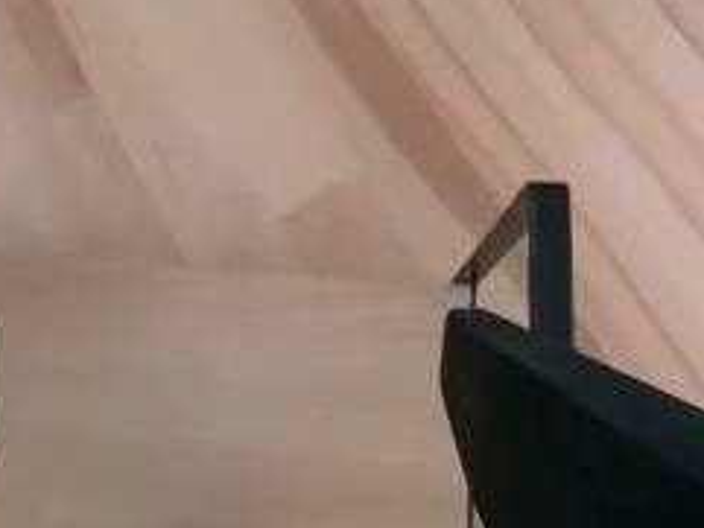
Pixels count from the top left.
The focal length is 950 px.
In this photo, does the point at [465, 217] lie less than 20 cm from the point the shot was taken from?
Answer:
nope
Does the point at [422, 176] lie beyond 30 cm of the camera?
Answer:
yep
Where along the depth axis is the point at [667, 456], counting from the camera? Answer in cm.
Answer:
8
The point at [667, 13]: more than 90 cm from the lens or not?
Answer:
nope
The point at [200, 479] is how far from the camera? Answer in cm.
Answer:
38
